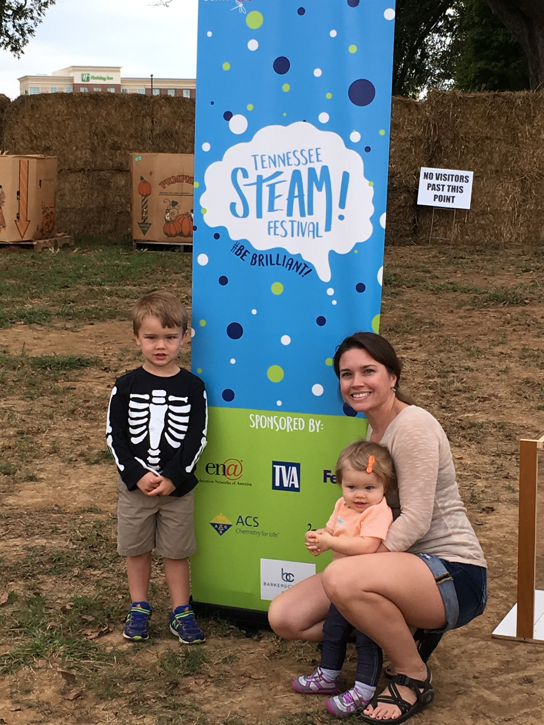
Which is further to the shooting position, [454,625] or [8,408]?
[8,408]

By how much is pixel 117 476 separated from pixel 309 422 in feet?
7.18

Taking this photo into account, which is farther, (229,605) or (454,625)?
(229,605)

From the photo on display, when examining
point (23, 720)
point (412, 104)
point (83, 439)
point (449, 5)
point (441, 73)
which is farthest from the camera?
point (441, 73)

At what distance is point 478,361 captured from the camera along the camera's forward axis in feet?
24.2

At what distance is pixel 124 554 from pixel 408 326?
19.3 ft

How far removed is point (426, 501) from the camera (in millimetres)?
2719

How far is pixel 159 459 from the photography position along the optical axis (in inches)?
123

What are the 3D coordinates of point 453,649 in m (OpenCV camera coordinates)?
(0.66, 1.05, 3.24)

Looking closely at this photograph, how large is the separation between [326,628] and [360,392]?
2.55ft

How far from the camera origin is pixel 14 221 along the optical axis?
12.6 m

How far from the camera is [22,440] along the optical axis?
5.48 metres

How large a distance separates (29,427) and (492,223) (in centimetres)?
1064

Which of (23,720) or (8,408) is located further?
(8,408)

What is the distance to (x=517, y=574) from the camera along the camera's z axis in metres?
3.47

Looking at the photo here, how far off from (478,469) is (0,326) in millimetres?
5177

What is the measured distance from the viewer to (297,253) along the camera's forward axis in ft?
10.1

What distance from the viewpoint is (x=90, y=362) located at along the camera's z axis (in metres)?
7.32

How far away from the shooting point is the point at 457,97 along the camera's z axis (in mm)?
14648

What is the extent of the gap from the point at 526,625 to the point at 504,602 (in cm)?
35

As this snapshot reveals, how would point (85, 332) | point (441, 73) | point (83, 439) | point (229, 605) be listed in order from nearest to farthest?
point (229, 605) → point (83, 439) → point (85, 332) → point (441, 73)

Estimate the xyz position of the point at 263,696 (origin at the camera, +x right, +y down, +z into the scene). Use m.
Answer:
(-0.03, 1.09, 2.89)

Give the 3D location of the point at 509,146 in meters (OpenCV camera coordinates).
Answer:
(3.88, -3.54, 14.50)
